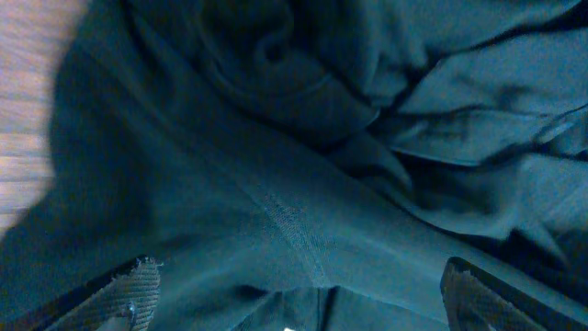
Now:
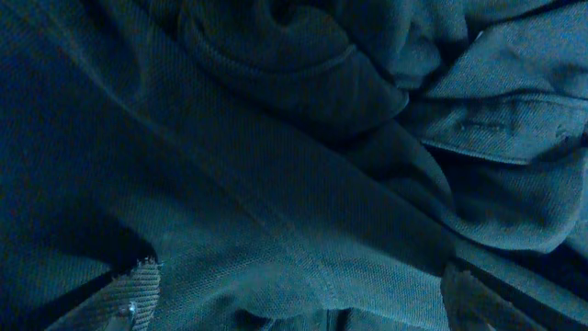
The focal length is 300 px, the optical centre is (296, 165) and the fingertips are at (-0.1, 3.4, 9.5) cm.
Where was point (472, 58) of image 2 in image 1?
[431, 82]
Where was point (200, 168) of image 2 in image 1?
[216, 165]
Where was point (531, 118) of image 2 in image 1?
[479, 128]
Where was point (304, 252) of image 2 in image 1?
[297, 233]
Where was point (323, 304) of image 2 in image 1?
[314, 282]
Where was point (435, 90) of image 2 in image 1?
[403, 107]
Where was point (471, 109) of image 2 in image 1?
[431, 122]
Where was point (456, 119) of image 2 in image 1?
[418, 130]
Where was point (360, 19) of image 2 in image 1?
[338, 53]
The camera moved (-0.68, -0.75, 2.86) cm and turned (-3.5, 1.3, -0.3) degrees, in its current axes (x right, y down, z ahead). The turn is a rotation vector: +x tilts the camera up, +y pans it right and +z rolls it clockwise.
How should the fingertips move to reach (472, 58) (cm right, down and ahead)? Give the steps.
Same point in image 1: (431, 82)
Lens distortion: small
With the camera's turn undone = (431, 82) rotated by (3.5, -1.3, 0.3) degrees = (426, 64)
Parallax in x = 426 − 472 = -46 px
Pixels from centre = 426 − 296 = 130 px
Depth = (focal length × move right − pixels from centre × move ahead) / parallax = (300 × (-0.68) − 130 × 2.86) / (-46) = (-204 − 371.8) / (-46) = -575.8 / (-46) = 12.5 cm
Right of the camera = (x − centre x) × depth / focal length = (472 − 296) × 12.5 / 300 = 7.3 cm
Down from the camera = (y − centre y) × depth / focal length = (58 − 165) × 12.5 / 300 = -4.5 cm
From the fingertips = (right, down, depth) − fingertips = (7.3, -4.5, 12.5) − (-0.1, 3.4, 9.5) = (7.4, -7.9, 3.0) cm
If I closed now, would that point be between the fingertips? no
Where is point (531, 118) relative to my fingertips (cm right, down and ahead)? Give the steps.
Same point in image 1: (479, 128)
Lens distortion: small
With the camera's turn undone = (479, 128) rotated by (3.5, -1.3, 0.3) degrees = (472, 111)
Parallax in x = 472 − 531 = -59 px
Pixels from centre = 472 − 296 = 176 px
Depth = (focal length × move right − pixels from centre × move ahead) / parallax = (300 × (-0.68) − 176 × 2.86) / (-59) = (-204 − 503.36) / (-59) = -707.36 / (-59) = 12.0 cm
Right of the camera ≈ 9.6 cm
Down from the camera ≈ -1.9 cm
From the fingertips = (right, down, depth) − fingertips = (9.6, -1.9, 12.0) − (-0.1, 3.4, 9.5) = (9.7, -5.3, 2.5) cm
If I closed now, would that point be between the fingertips? no
